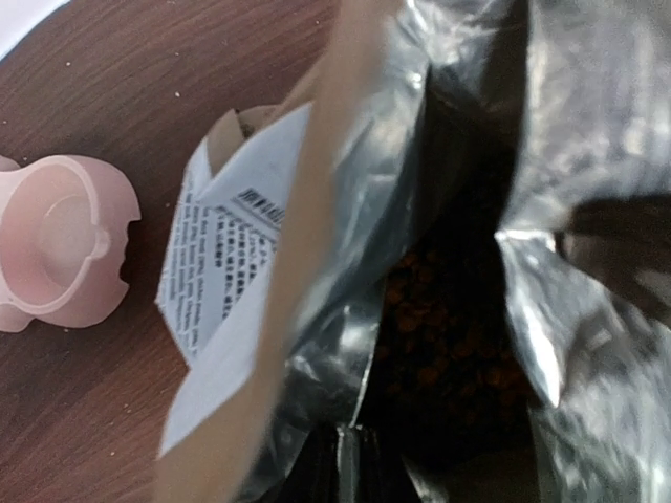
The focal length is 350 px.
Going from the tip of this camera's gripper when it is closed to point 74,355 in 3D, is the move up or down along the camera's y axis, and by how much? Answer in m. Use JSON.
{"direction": "down", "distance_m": 0.036}

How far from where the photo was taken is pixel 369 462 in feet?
0.238

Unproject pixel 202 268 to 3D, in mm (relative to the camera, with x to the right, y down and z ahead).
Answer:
(-50, 2, 118)

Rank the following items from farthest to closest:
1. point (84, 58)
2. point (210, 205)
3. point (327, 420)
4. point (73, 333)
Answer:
point (84, 58), point (73, 333), point (210, 205), point (327, 420)

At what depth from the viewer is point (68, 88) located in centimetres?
28.0

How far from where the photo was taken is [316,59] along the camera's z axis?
0.986 ft

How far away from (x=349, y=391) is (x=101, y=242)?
0.239 metres

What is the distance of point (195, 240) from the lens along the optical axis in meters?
0.118

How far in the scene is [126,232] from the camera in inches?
10.03

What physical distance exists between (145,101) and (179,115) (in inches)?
1.88

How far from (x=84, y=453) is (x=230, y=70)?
407mm

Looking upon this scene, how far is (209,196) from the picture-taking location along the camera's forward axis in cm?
11.6

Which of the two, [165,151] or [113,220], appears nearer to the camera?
[113,220]

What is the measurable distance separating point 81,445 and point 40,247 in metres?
0.200

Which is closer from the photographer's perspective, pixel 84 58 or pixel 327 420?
pixel 327 420

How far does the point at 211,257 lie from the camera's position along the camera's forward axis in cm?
11.7

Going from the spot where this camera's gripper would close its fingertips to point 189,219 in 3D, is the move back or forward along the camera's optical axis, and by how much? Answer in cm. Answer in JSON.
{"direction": "forward", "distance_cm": 2.6}

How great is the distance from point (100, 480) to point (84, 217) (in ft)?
0.858

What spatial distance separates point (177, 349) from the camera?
26.9 cm

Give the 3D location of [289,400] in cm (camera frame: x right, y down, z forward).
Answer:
(-1.5, 3.8, 9.1)

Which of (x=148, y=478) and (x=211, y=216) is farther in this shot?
(x=148, y=478)

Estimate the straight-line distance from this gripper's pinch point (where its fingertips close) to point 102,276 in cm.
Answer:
24.5

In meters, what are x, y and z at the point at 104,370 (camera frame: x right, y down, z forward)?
(-0.220, 0.099, 0.261)

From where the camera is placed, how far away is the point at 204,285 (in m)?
0.117

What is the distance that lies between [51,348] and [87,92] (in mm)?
270

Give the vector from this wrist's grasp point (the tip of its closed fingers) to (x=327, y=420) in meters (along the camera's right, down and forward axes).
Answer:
(-0.006, -0.009, -0.002)

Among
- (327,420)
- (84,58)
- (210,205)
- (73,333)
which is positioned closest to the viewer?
(327,420)
